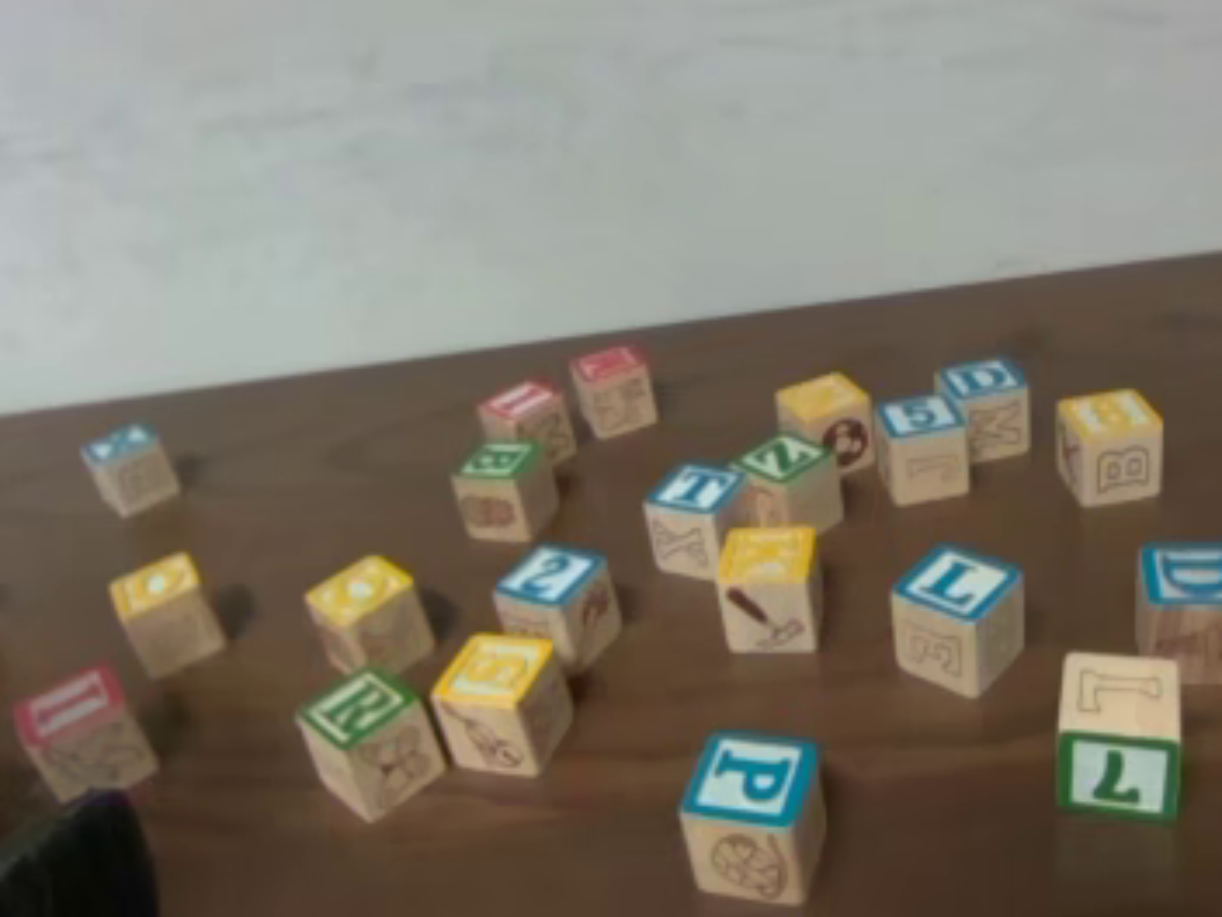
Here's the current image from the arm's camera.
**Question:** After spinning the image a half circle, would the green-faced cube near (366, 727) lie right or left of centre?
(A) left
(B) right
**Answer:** B

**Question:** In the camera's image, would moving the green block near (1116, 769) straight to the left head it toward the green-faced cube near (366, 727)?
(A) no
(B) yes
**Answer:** B

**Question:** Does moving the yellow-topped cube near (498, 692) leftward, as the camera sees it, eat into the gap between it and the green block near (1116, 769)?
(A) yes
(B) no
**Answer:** B

